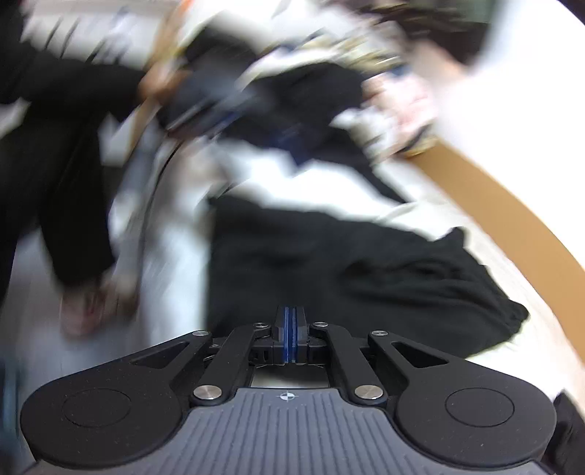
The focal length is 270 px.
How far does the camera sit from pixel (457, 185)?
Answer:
110.0 centimeters
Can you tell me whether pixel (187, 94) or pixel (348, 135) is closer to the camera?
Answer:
pixel (187, 94)
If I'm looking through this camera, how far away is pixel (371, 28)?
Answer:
120.4 centimeters
